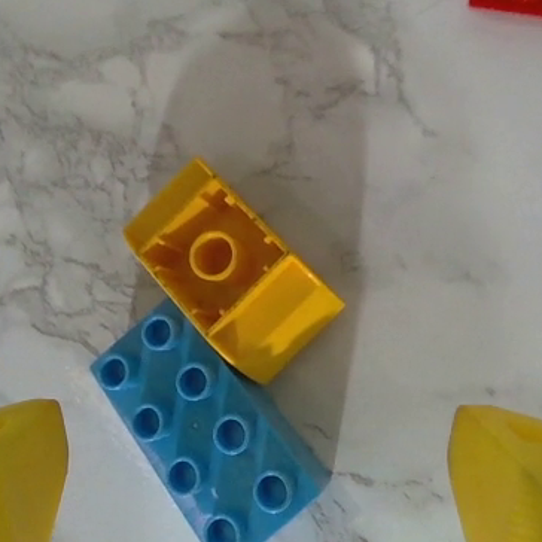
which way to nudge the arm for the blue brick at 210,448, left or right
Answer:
left
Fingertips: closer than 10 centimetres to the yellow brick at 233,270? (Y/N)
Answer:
Y
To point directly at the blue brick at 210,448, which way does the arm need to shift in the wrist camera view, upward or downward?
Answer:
down
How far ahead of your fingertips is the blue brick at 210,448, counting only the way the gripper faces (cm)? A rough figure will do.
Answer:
4
